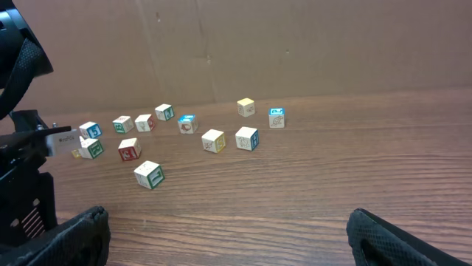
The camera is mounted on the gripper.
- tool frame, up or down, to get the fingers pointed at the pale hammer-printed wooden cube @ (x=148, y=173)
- It's down.
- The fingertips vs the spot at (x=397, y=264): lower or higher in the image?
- In the image, the fingertips appear higher than the spot at (x=397, y=264).
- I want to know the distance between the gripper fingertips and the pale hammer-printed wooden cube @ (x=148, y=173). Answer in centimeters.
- Close to 30.0 centimeters.
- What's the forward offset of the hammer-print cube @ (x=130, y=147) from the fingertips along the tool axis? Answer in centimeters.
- Something like 31.9 centimeters.
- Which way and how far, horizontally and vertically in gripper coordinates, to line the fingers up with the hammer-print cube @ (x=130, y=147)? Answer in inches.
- It's 7.7 inches left and 5.5 inches down in the gripper's frame.
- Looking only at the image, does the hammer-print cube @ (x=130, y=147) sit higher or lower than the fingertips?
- The hammer-print cube @ (x=130, y=147) is higher in the image.
